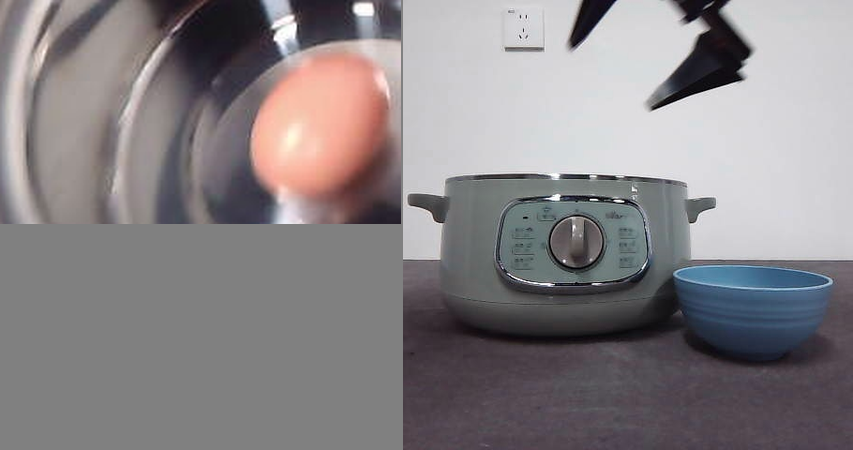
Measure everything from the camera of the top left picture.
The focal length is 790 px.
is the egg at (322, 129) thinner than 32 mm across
no

